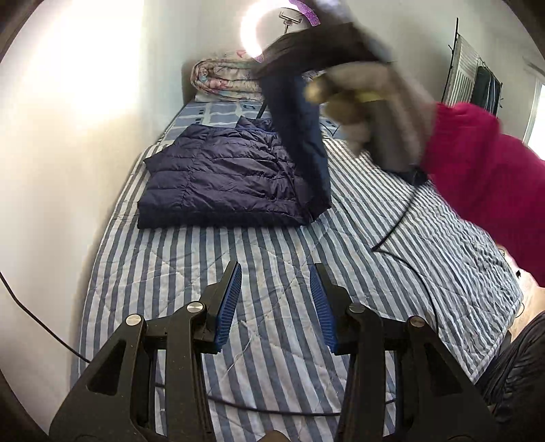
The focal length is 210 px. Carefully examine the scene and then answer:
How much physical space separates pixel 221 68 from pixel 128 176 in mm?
858

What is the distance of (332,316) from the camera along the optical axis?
2.96 inches

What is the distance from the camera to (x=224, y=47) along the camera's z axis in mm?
1159

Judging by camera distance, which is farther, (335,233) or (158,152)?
(158,152)

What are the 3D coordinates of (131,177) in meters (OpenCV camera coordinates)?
(-0.331, -0.087, 0.399)

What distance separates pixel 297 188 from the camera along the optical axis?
384 mm

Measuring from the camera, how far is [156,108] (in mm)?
576

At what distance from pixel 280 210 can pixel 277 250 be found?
2.66 inches

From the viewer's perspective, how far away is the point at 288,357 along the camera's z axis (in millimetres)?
193

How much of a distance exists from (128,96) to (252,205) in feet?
1.386

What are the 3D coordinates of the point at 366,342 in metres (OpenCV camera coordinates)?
(0.034, 0.047, 0.060)

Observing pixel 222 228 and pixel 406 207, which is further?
pixel 406 207

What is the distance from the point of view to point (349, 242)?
33.6 centimetres

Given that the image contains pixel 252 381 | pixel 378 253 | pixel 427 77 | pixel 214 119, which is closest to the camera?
pixel 252 381

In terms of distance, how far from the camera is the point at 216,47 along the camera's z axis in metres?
1.139

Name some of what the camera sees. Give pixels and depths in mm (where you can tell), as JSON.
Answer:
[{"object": "pale wall", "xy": [68, 136]}, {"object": "rolled floral blanket", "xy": [221, 80], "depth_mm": 953}, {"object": "magenta sleeve", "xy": [484, 177]}]

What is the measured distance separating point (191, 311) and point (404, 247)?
15.38 inches

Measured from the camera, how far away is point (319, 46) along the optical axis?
115 millimetres
